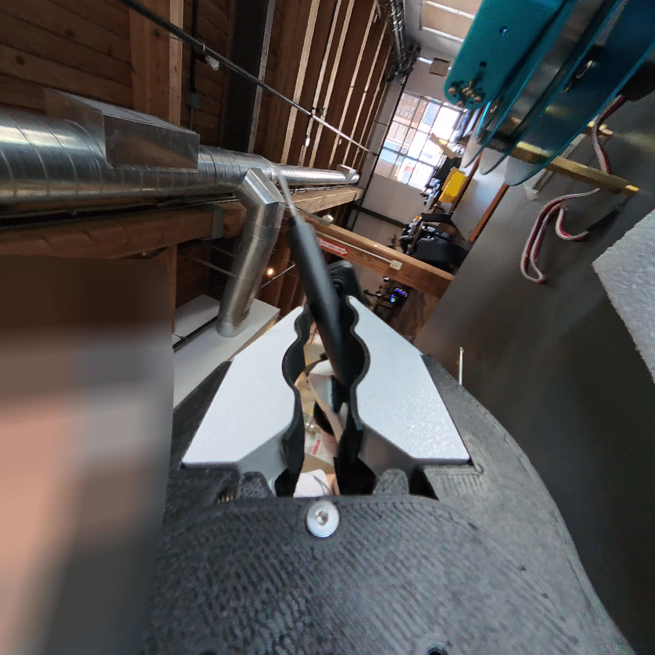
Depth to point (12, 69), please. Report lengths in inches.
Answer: 56.8
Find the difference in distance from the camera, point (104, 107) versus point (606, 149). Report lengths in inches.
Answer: 47.8
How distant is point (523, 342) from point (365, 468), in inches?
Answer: 5.1
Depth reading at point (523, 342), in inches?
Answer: 6.5
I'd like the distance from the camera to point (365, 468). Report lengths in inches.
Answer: 7.5
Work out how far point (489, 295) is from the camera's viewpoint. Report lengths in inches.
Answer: 9.3
